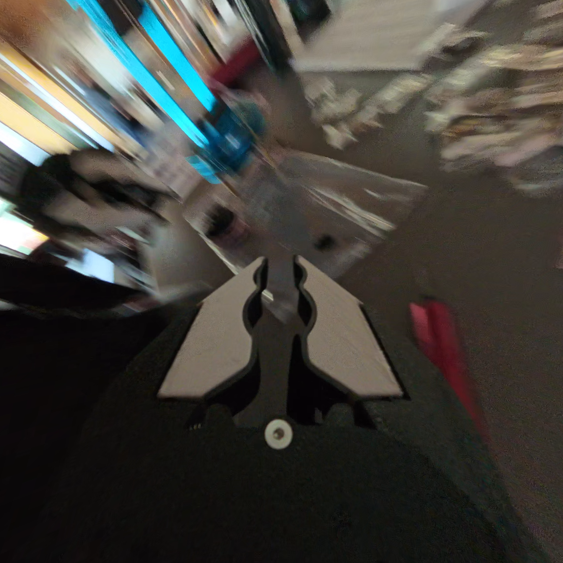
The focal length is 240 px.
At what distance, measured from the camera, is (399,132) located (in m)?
0.250

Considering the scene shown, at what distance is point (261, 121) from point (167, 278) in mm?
257

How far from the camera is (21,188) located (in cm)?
21.5

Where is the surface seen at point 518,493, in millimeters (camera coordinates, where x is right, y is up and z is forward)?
(112, -101, 113)

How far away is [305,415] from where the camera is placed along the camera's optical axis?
17.5cm

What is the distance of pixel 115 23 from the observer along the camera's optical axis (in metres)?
0.225

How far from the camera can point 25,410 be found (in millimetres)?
188

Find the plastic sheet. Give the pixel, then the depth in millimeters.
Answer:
(304, 195), 284 millimeters

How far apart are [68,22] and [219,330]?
6.917m

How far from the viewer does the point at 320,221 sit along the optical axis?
25.3 centimetres

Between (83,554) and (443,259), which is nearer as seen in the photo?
(83,554)

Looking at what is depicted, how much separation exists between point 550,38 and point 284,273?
12.07 inches

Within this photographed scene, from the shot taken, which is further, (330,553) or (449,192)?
(449,192)

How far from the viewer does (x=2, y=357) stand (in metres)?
0.205

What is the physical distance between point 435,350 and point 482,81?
0.819 ft

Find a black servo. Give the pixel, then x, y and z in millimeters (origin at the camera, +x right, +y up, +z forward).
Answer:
(220, 225), at (-74, 68, 287)

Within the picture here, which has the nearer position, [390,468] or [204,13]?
[390,468]

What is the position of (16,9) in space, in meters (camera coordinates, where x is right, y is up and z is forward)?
(-4.424, 4.542, 3.966)

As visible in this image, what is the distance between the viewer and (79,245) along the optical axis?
22.5 cm
